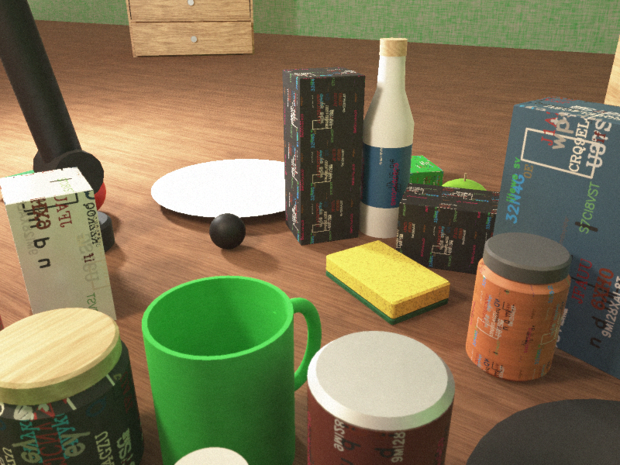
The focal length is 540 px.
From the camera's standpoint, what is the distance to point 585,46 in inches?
97.12

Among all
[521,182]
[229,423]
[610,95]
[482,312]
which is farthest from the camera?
[610,95]

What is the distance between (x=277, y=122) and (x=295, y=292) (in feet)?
2.450

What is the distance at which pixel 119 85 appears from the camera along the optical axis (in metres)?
1.656

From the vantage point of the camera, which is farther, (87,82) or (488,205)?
(87,82)

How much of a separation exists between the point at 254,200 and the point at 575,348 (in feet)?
1.519

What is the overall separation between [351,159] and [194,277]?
0.222m

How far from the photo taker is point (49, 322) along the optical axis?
1.075ft

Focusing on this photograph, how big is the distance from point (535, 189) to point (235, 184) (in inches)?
19.48

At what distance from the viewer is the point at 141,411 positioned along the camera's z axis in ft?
1.296

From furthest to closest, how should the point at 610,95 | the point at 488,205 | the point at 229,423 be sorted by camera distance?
the point at 610,95 → the point at 488,205 → the point at 229,423

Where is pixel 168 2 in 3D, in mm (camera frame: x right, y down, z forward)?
(-587, -953, 2220)

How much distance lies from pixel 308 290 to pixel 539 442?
263mm

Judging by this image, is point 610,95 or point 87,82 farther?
point 87,82

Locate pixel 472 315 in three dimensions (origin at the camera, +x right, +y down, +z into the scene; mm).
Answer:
(132, 67, 434)

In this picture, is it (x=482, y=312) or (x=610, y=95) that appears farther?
(x=610, y=95)

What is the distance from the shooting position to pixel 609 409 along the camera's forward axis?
37.6cm

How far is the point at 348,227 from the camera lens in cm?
65.5

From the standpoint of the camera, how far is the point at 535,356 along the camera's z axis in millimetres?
409

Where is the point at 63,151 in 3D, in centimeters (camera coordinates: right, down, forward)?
(-26.1, -8.6, 56.9)

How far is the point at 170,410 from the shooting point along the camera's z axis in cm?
30.0

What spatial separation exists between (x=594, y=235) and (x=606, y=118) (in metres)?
0.089

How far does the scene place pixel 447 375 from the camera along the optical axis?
26.6 cm
